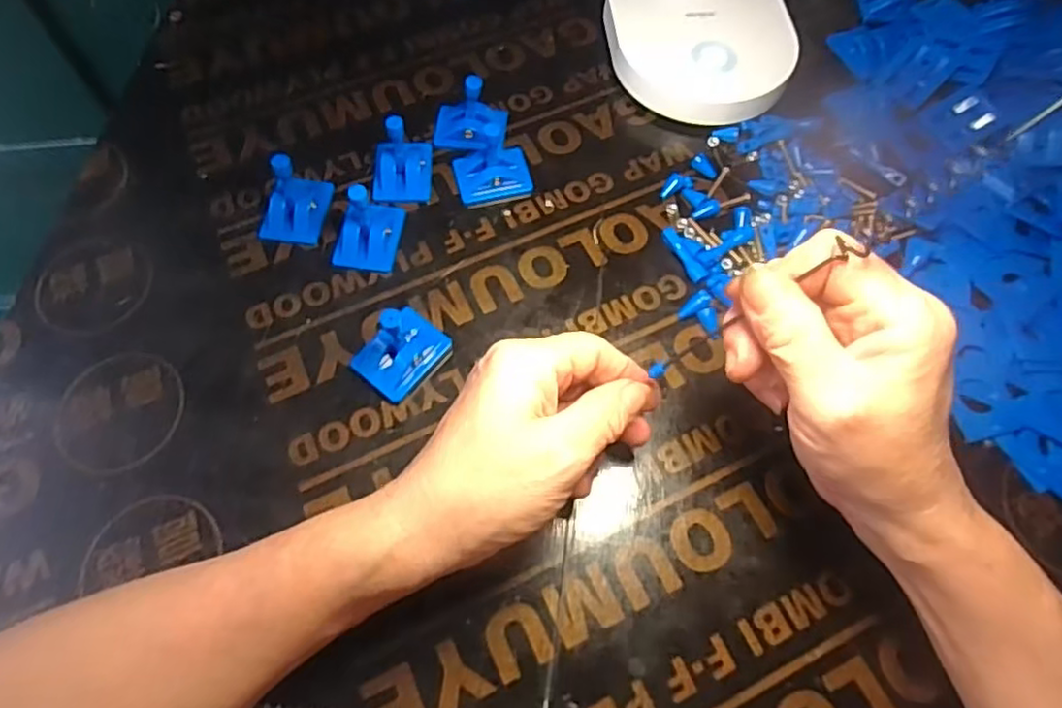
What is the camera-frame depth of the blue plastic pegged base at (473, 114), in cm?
41.0
